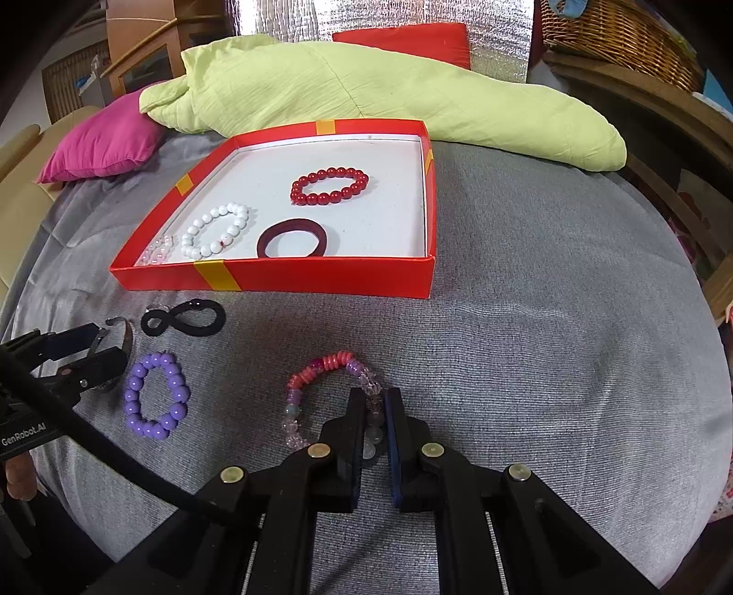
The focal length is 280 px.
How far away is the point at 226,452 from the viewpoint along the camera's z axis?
114 millimetres

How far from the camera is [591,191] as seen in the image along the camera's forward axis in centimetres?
25.8

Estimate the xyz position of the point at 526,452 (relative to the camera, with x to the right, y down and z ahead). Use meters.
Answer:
(0.074, 0.062, 0.109)

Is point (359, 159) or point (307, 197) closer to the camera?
point (307, 197)

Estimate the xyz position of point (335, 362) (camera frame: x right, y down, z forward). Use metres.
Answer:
(-0.017, 0.019, 0.135)

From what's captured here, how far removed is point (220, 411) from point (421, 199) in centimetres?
20.7

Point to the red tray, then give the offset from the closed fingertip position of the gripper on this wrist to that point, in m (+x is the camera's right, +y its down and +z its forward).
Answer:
[321, 279], offset (-0.028, -0.060, 0.023)

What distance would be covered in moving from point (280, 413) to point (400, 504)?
0.080 m

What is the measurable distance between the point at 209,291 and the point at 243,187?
0.146 metres

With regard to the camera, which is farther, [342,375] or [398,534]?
[342,375]

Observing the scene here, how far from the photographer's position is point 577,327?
0.144 m

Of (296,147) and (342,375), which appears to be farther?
(296,147)

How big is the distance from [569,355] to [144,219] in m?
0.367

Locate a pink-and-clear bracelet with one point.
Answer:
[321,389]

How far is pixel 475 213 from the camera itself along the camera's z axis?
0.686ft

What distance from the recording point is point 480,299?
15.7 centimetres

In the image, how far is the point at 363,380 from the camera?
0.426 ft

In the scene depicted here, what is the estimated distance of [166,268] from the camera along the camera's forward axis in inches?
6.06

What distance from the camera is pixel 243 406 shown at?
0.418ft

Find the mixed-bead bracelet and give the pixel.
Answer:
(321, 366)
